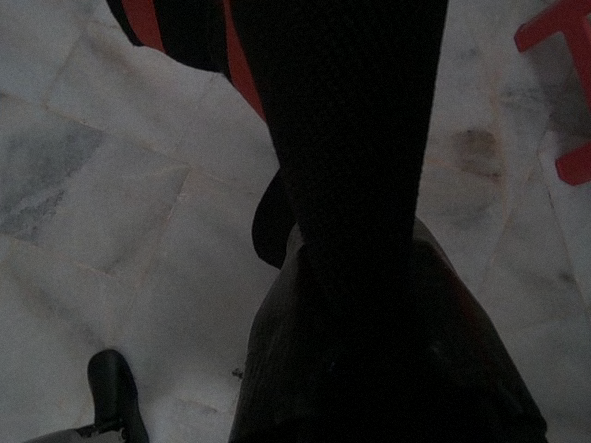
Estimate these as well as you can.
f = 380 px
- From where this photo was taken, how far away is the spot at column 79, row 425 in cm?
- approx. 64.9cm
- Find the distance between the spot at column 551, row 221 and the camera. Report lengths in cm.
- approx. 74.8cm
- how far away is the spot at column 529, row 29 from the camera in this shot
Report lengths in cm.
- approx. 74.2cm
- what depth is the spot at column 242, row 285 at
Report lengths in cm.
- approx. 68.5cm
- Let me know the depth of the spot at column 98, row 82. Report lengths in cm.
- approx. 71.9cm
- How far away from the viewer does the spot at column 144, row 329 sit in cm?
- approx. 66.9cm
